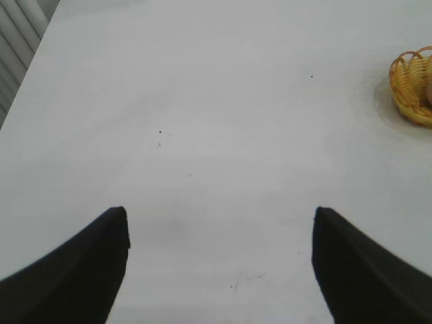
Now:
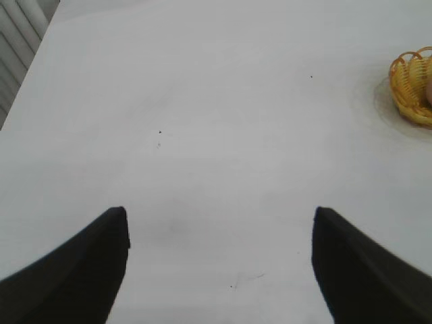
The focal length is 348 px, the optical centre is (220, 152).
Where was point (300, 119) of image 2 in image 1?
[300, 119]
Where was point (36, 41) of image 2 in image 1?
[36, 41]
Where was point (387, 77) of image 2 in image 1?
[387, 77]
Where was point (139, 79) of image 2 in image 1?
[139, 79]
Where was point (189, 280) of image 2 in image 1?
[189, 280]
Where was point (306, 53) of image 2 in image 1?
[306, 53]
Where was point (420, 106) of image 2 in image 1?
[420, 106]
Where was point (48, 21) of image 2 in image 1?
[47, 20]
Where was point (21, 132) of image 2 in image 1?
[21, 132]
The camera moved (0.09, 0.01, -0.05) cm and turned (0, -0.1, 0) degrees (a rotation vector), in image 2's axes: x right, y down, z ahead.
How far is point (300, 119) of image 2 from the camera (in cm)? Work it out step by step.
Same point in image 1: (300, 119)
Lens distortion: small
Without the rotation = (300, 119) rotated by (0, 0.1, 0) degrees = (301, 119)
Shift in x = 301 − 300 = 1 px, too small to triangulate
Depth by eye ≈ 43.0 cm
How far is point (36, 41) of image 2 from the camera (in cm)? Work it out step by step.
Same point in image 1: (36, 41)
Lens distortion: small
Without the rotation = (36, 41) rotated by (0, 0.1, 0) degrees = (37, 41)
Shift in x = 37 − 36 = 1 px, too small to triangulate
Depth by eye ≈ 63.9 cm
